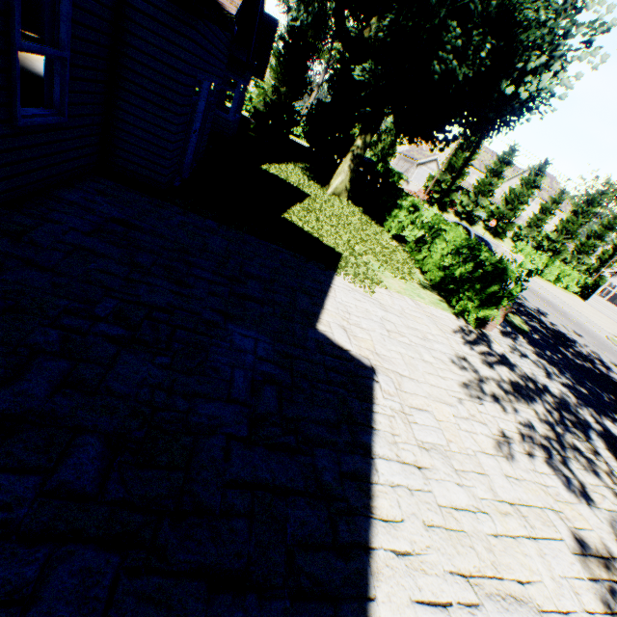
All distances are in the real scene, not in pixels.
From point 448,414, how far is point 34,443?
15.3 ft

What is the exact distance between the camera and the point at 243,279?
5.08 m

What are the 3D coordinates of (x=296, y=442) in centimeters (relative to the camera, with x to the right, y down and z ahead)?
(-12, 130, 301)

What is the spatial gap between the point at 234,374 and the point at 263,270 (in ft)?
8.84

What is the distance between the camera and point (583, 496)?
435 cm

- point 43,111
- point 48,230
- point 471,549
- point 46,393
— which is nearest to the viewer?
point 46,393

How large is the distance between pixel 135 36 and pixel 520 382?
9752 millimetres

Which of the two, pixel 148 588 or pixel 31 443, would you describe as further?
pixel 31 443

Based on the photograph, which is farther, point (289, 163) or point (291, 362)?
point (289, 163)

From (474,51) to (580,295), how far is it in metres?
32.7

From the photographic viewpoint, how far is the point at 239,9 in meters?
4.80

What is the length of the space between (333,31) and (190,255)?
1546 centimetres

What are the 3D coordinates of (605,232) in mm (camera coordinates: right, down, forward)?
(45853, -11668, 47562)

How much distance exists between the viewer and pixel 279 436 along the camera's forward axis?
9.77 ft

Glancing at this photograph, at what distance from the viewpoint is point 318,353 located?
4336 millimetres

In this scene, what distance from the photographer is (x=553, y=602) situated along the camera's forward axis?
2.83 meters

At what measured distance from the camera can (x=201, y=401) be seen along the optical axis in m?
2.91

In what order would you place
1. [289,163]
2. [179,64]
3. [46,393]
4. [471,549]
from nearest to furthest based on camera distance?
[46,393], [471,549], [179,64], [289,163]

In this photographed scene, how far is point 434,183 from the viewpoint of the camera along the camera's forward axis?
41781 millimetres

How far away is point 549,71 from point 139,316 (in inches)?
604

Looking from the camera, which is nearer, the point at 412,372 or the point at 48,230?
the point at 48,230

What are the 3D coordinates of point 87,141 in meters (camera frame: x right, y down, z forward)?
(-3.80, -2.87, 5.29)

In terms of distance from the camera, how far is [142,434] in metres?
2.45
